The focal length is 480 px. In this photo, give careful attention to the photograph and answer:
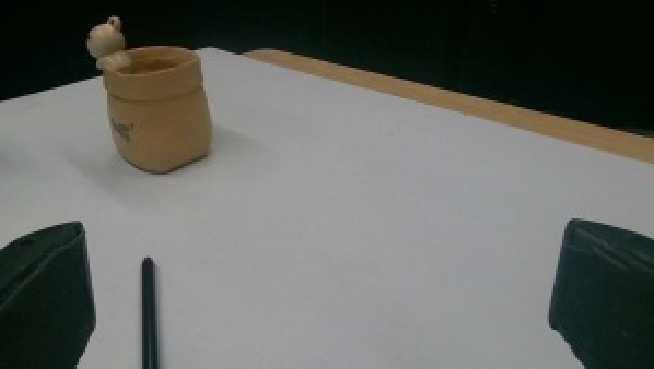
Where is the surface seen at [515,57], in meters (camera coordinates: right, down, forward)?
(0.561, -0.381, 1.514)

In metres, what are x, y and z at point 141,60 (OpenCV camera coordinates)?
(-0.148, -0.099, 0.367)

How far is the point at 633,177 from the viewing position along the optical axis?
34.9 centimetres

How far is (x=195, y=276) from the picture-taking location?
0.253 metres

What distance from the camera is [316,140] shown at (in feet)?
1.322

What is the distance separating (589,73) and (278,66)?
1.282 meters

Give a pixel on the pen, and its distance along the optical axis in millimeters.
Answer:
(149, 359), 198 millimeters

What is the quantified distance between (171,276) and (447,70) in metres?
1.388

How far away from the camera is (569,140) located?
425 mm

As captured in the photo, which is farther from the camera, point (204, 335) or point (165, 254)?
point (165, 254)

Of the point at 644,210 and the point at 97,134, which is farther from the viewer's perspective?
the point at 97,134

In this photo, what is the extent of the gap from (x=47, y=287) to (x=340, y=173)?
29.1 centimetres

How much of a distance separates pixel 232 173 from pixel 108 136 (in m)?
0.145

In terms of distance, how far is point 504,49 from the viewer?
1.494 meters

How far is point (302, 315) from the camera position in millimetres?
229

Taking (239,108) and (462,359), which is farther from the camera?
(239,108)

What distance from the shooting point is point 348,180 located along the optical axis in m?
0.345

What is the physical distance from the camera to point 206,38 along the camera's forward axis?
897mm
